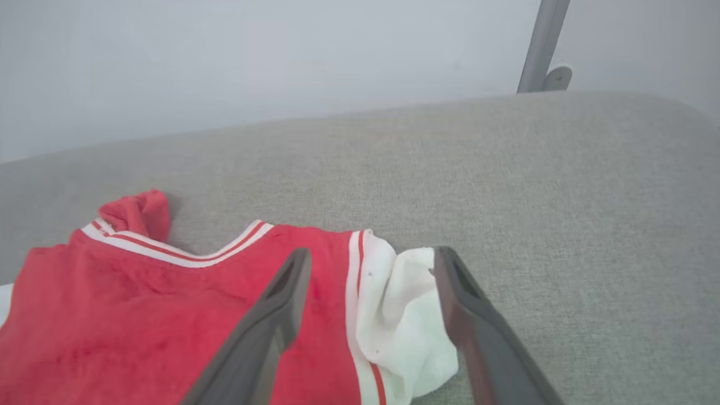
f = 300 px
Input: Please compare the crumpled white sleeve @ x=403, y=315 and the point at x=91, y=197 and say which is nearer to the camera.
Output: The crumpled white sleeve @ x=403, y=315 is in front.
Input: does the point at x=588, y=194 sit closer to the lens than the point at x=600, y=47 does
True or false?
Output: True.
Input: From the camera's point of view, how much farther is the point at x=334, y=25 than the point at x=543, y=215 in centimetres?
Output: About 18.3 centimeters.
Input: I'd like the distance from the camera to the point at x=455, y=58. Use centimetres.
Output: The camera is 45.5 centimeters from the point at x=455, y=58.
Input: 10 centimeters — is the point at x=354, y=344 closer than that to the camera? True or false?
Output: False.
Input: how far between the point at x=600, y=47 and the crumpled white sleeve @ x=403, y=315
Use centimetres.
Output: 59.5 centimeters
